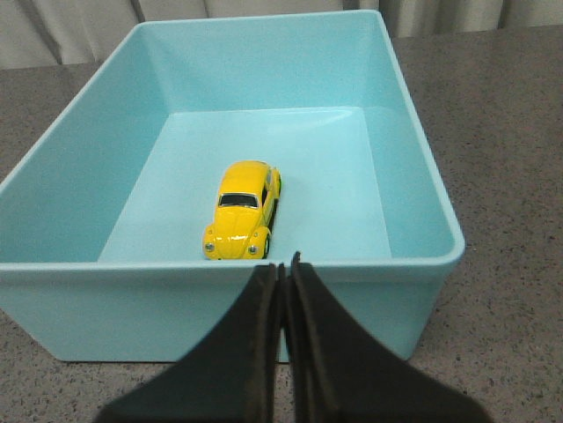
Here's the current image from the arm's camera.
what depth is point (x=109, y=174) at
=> 34.7 cm.
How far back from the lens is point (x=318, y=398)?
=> 6.5 cm.
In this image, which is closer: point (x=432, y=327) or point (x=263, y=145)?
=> Point (x=432, y=327).
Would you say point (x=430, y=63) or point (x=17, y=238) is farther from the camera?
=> Point (x=430, y=63).
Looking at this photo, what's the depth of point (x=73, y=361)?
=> 26.9 cm.
